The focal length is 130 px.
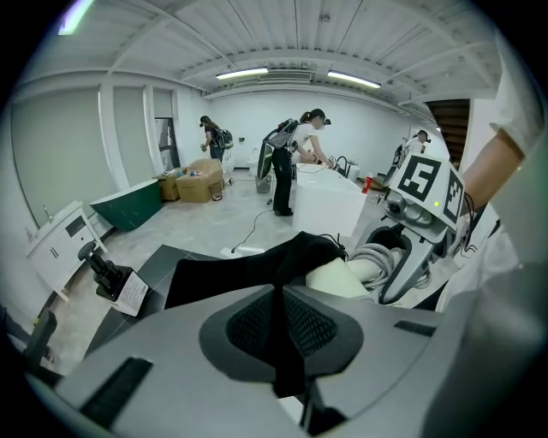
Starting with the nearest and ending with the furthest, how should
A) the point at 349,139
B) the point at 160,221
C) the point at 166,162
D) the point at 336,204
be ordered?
the point at 336,204, the point at 160,221, the point at 166,162, the point at 349,139

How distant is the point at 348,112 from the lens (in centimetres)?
276.0

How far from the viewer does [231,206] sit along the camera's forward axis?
2.03 metres

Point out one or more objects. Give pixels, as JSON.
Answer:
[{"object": "black bag", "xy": [249, 270]}]

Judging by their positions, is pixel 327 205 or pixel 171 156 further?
pixel 171 156

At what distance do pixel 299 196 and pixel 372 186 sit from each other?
10.413 feet

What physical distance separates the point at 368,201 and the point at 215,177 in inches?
124.74

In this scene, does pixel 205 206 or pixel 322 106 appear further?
pixel 322 106

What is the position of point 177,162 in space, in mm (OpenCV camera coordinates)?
(-2722, -1621, 2883)

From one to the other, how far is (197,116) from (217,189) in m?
2.83

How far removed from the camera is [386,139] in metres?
2.88

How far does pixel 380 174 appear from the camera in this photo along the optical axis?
349.6cm

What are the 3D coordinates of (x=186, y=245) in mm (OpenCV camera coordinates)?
(-1028, 278, 1290)

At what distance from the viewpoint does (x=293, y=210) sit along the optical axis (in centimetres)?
195.9

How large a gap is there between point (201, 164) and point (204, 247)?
5.818 feet

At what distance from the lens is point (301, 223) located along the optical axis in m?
1.49

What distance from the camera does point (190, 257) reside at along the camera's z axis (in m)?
0.27

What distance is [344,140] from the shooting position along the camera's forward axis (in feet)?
10.62
